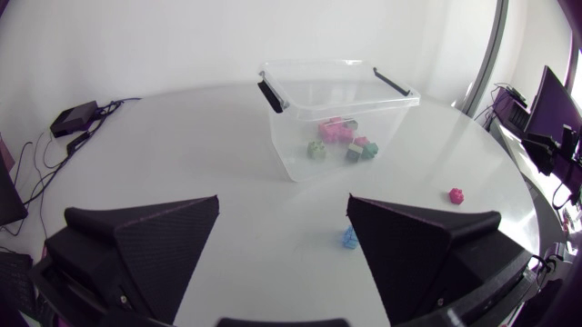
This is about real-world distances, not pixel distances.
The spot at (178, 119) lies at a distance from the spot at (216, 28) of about 12 inches.
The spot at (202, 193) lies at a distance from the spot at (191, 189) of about 1 inch.
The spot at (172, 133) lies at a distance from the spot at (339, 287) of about 20 inches.
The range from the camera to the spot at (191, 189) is 14 inches.
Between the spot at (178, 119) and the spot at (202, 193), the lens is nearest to the spot at (202, 193).
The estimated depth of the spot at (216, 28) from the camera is 21 inches.
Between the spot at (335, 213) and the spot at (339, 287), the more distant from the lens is the spot at (335, 213).
